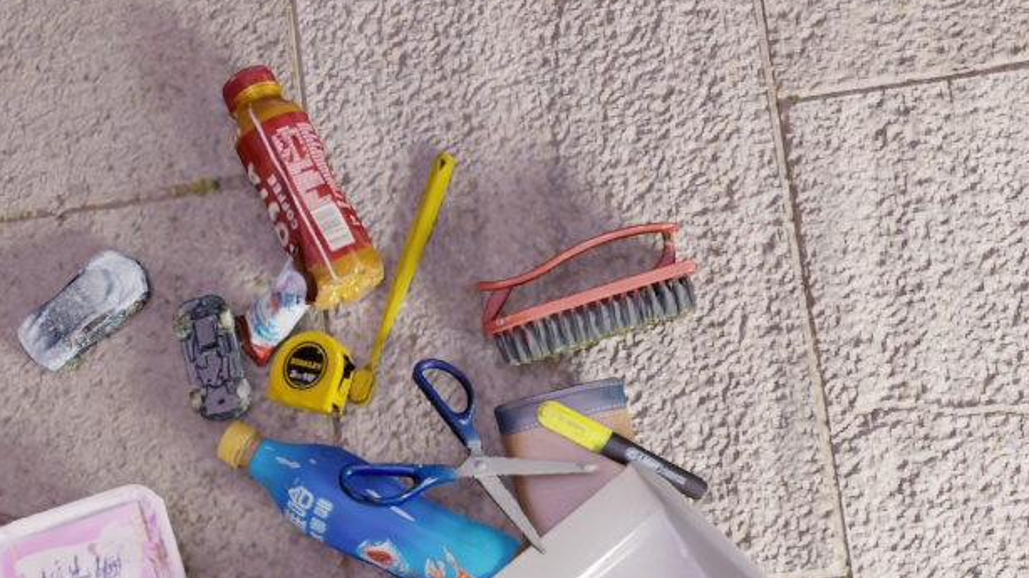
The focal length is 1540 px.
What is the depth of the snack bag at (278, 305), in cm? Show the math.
Edges: (305, 278), (245, 351)
Real size across the view ≈ 6.6 cm
Size in pixels = sqrt((305 - 245)^2 + (351 - 278)^2) = 94 px
Depth = focal length * real size / size in pixels = 1540 * 6.6 / 94 = 108.1 cm
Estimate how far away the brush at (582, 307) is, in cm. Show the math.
Edges: (483, 333), (693, 261)
Real size across the view ≈ 15.0 cm
Size in pixels = sqrt((693 - 483)^2 + (333 - 261)^2) = 222 px
Depth = focal length * real size / size in pixels = 1540 * 15.0 / 222 = 104.1 cm
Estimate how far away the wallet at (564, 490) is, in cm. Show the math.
Edges: (515, 400), (547, 532)
Real size across the view ≈ 9.3 cm
Size in pixels = sqrt((547 - 515)^2 + (532 - 400)^2) = 136 px
Depth = focal length * real size / size in pixels = 1540 * 9.3 / 136 = 105.3 cm
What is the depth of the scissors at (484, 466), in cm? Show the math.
Edges: (421, 360), (584, 473)
Real size across the view ≈ 13.2 cm
Size in pixels = sqrt((584 - 421)^2 + (473 - 360)^2) = 198 px
Depth = focal length * real size / size in pixels = 1540 * 13.2 / 198 = 102.7 cm
